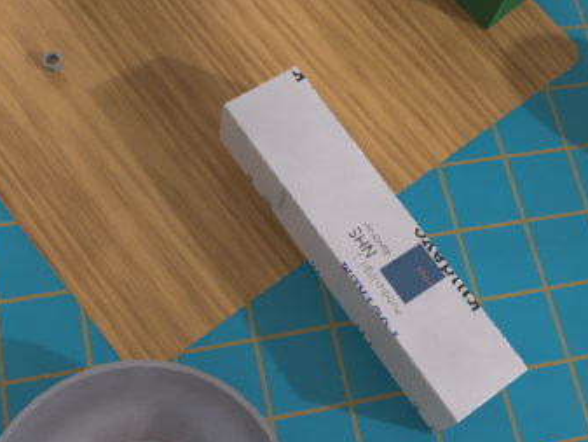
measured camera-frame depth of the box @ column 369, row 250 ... 0.394 metres.
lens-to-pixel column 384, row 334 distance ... 0.386 metres.
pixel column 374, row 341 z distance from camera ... 0.404 metres.
